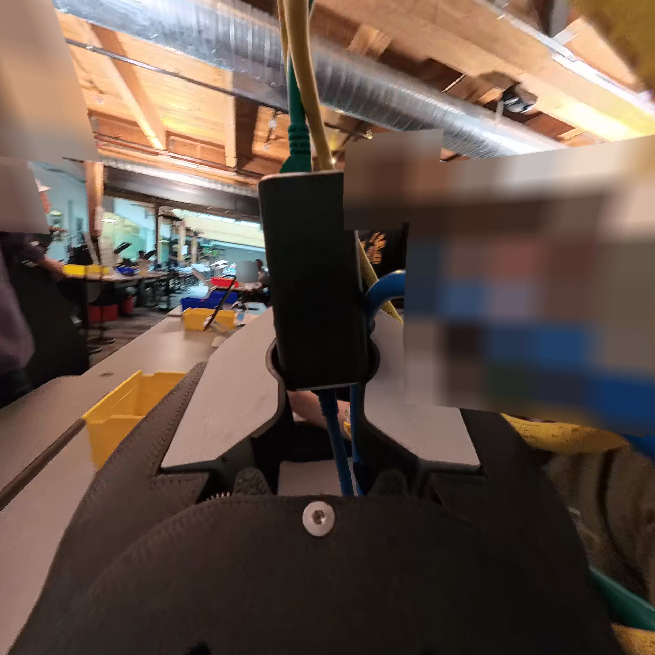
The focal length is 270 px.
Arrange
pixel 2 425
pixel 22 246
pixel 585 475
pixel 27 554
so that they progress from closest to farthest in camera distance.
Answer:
pixel 585 475, pixel 27 554, pixel 2 425, pixel 22 246

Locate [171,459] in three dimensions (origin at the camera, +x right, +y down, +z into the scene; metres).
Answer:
(-0.036, 0.031, 0.064)

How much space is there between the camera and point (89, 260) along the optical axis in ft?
11.88

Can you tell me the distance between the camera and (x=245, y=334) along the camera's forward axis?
0.347ft

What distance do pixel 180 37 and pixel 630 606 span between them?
299.5 centimetres

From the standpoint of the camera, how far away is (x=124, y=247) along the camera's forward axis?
13.496ft

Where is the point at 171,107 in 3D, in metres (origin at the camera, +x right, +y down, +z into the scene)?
(-2.397, -3.369, 4.211)

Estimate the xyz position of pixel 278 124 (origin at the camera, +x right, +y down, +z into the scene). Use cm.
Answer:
(-78.3, -325.4, 439.4)

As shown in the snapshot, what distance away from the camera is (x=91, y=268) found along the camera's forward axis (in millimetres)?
3626

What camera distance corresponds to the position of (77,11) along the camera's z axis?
1800 mm

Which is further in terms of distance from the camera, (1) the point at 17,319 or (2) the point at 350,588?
(1) the point at 17,319

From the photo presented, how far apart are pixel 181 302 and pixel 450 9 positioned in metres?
2.81

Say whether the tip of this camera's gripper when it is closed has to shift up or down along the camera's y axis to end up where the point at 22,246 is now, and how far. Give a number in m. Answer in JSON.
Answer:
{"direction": "up", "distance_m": 0.272}

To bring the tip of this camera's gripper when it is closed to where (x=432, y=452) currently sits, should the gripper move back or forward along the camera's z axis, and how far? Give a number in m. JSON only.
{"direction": "back", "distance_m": 0.079}

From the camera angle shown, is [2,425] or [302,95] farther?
[2,425]

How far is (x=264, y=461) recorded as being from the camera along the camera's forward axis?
2.80 inches

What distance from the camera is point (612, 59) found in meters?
2.49

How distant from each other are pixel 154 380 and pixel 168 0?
2506 millimetres

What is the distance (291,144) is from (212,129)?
19.770 ft

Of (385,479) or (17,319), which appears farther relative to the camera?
(17,319)

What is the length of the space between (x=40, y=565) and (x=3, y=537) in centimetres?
7.4

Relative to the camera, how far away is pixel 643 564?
0.686 feet

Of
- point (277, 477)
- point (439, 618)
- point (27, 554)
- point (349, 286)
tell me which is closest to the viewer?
point (439, 618)

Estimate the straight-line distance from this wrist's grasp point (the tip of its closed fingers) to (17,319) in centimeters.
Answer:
86.1

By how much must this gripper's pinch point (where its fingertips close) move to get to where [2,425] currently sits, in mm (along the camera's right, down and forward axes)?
(-620, 196, 381)

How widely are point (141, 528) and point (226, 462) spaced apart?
0.70 inches

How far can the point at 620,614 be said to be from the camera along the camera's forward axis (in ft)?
0.23
